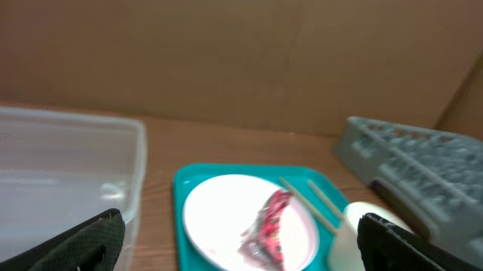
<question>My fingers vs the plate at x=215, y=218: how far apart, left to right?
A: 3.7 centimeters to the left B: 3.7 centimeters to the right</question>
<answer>A</answer>
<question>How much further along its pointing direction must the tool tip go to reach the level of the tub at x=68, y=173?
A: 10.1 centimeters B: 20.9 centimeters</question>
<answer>B</answer>
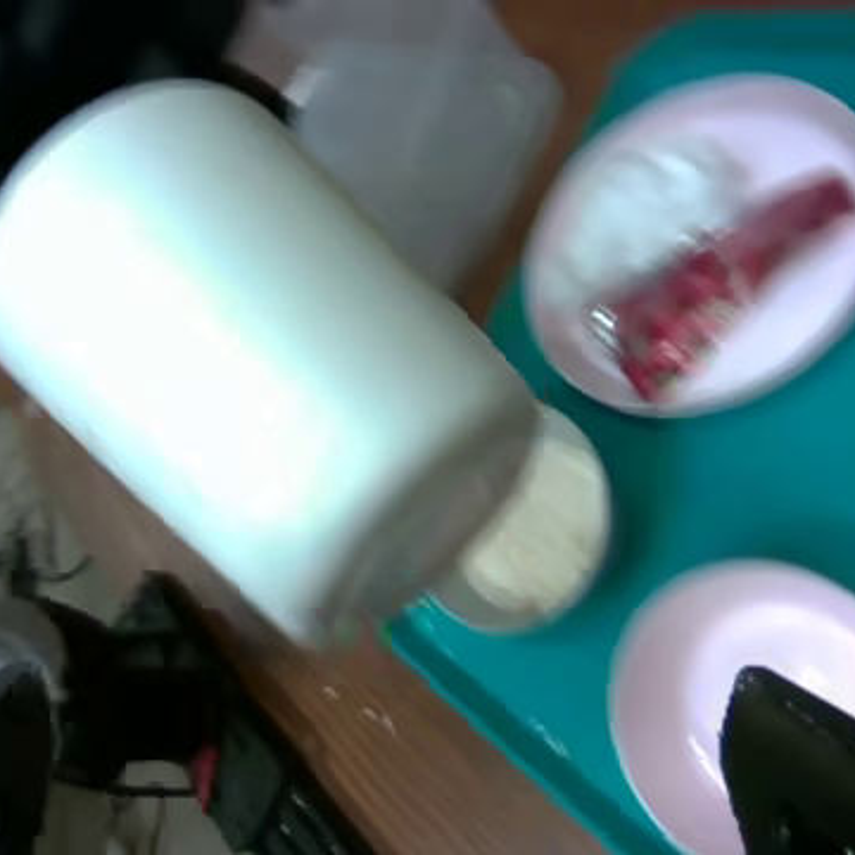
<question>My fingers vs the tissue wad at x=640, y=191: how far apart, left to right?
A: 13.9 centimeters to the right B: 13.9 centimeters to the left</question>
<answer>A</answer>
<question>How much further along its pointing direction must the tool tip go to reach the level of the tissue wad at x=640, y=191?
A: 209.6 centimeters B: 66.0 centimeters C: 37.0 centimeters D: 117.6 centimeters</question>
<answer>C</answer>
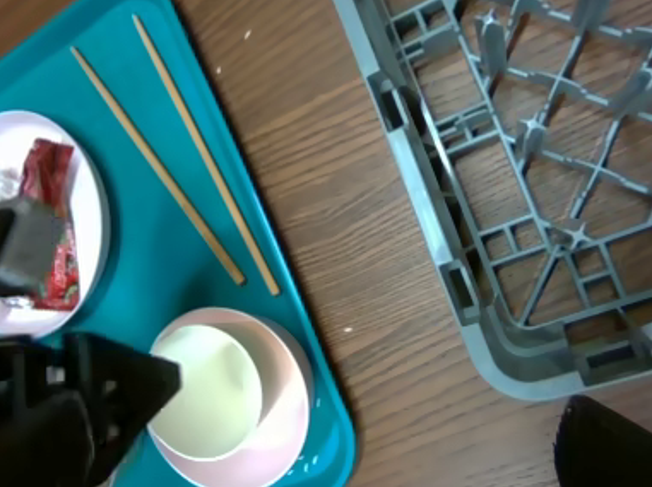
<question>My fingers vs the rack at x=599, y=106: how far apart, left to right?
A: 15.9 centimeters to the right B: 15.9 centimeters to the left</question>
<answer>A</answer>
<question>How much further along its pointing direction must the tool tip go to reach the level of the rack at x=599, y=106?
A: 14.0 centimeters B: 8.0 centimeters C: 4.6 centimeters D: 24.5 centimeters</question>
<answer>D</answer>
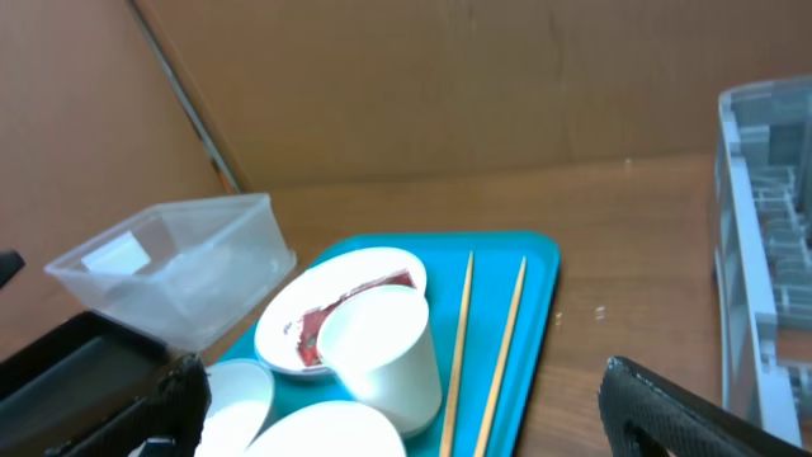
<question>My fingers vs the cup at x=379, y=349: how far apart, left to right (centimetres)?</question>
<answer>1.6 centimeters to the left</answer>
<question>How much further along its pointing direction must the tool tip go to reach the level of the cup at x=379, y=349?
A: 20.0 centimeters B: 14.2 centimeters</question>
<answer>B</answer>
